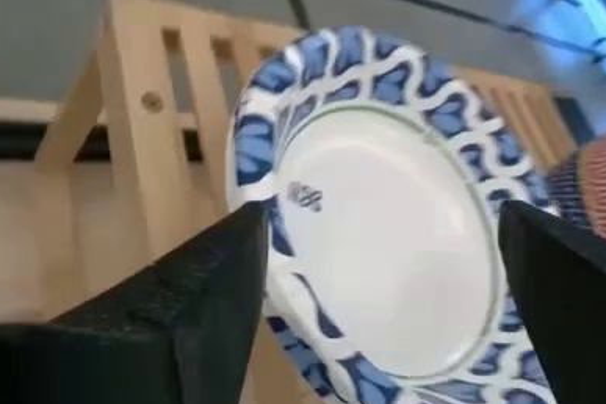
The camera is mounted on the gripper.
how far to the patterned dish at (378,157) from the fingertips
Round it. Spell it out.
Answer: fifteen centimetres
